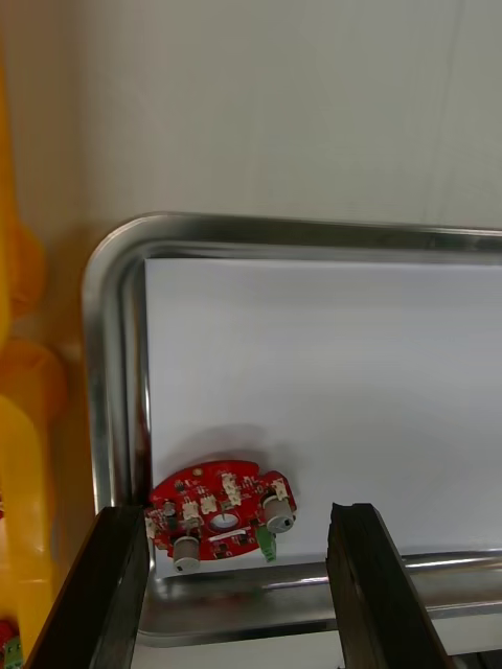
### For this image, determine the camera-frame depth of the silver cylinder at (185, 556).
24.3 centimetres

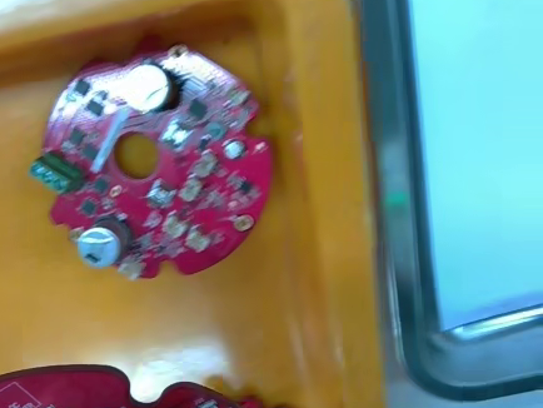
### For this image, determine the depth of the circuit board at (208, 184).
19.4 centimetres

